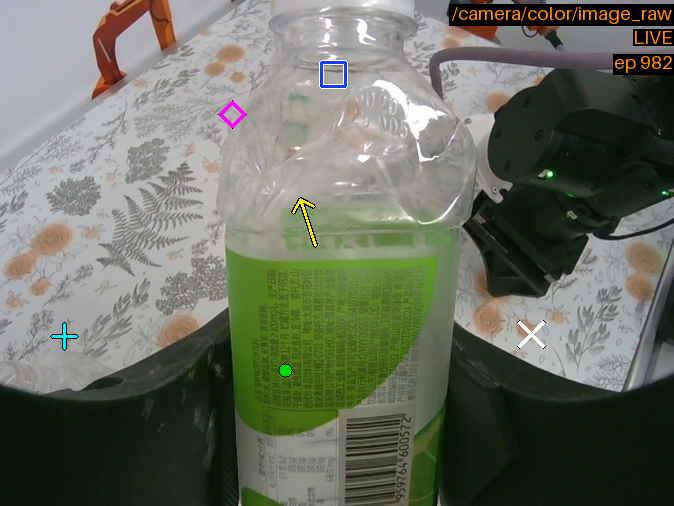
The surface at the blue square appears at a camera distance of 0.085m.
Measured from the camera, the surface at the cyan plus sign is 0.403m away.
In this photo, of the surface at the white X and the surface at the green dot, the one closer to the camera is the surface at the green dot.
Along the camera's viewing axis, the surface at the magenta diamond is 0.553m out.
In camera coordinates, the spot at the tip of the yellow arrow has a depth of 0.077m.
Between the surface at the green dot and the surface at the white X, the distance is 0.397m.
